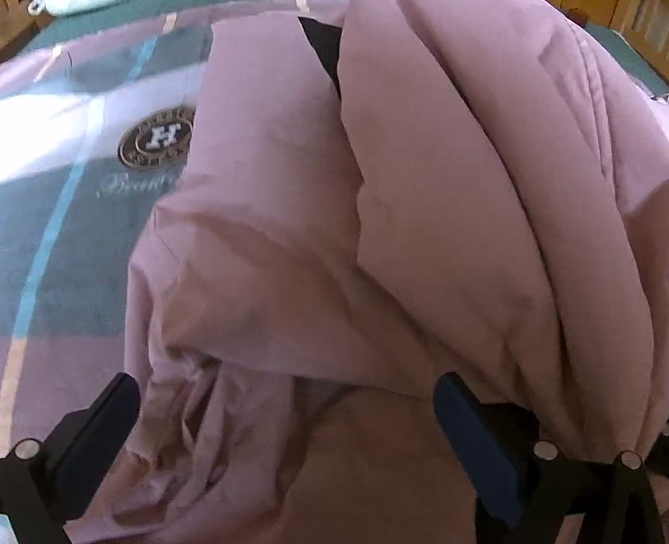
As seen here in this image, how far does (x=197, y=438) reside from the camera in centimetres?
11.5

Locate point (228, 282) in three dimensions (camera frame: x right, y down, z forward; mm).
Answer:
(-41, 4, 133)

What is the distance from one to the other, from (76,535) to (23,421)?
0.325 ft

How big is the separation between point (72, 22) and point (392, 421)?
3.075ft

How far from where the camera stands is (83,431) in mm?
64

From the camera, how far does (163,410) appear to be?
0.402ft

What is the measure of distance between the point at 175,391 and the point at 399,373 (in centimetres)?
9.1

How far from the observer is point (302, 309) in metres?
0.133

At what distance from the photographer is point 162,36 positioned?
1.258 ft

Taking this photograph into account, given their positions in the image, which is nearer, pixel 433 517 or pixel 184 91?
pixel 433 517

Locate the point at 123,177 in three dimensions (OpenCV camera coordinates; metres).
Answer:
(-0.162, -0.076, 0.236)

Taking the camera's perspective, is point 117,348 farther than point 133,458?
Yes

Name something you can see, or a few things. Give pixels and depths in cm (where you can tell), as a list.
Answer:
- round emblem (157, 136): 26.3 cm
- large pink padded garment (431, 206)

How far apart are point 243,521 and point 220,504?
11mm

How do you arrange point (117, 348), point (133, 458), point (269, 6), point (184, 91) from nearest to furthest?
point (133, 458)
point (117, 348)
point (184, 91)
point (269, 6)

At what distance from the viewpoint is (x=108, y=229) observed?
210mm

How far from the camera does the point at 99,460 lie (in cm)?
6.8

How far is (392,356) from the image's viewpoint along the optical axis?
0.138 meters
